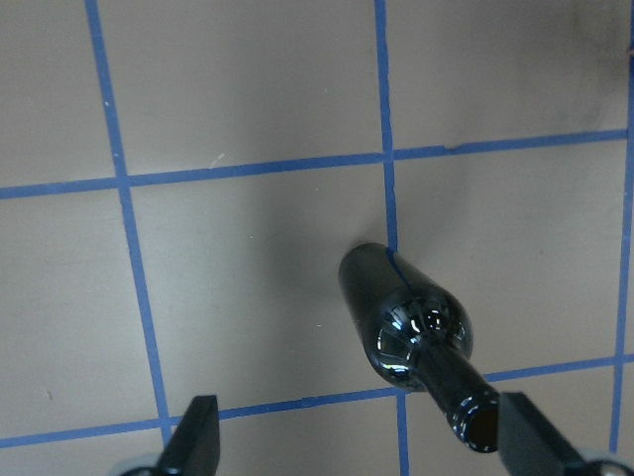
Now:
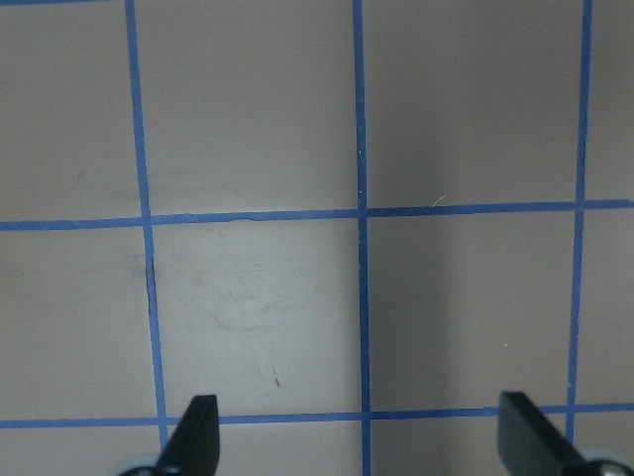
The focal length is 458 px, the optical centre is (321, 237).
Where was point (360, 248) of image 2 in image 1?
[127, 225]
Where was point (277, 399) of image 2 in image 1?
[54, 413]
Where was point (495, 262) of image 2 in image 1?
[296, 230]
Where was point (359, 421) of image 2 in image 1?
[157, 429]
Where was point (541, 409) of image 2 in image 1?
[367, 392]
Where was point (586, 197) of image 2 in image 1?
[395, 146]
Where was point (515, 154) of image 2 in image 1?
[304, 97]
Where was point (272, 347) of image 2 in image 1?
[36, 354]
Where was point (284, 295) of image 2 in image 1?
[40, 290]
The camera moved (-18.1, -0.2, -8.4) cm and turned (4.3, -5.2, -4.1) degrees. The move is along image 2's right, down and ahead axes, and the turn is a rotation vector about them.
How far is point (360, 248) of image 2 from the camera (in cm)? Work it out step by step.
Match in image 1: (127, 225)
Lens distortion: small
With the camera's turn undone = (127, 225) rotated by (-4.3, 5.2, 4.1) degrees = (174, 247)
Disparity in x = 174 - 360 = -186 px
Pixels from centre = 174 - 321 = -147 px
Depth = (focal length * move right - pixels from centre * move ahead) / disparity = (458 * (-18.1) - (-147) * (-8.4)) / (-186) = (-8289.8 - 1234.8) / (-186) = -9524.6 / (-186) = 51.2 cm
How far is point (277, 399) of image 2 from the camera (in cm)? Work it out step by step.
Match in image 1: (54, 413)
Lens distortion: small
With the camera's turn undone = (54, 413) rotated by (-4.3, 5.2, 4.1) degrees = (87, 426)
Disparity in x = 87 - 277 = -190 px
Pixels from centre = 87 - 321 = -234 px
Depth = (focal length * move right - pixels from centre * move ahead) / disparity = (458 * (-18.1) - (-234) * (-8.4)) / (-190) = (-8289.8 - 1965.6) / (-190) = -10255.4 / (-190) = 54.0 cm
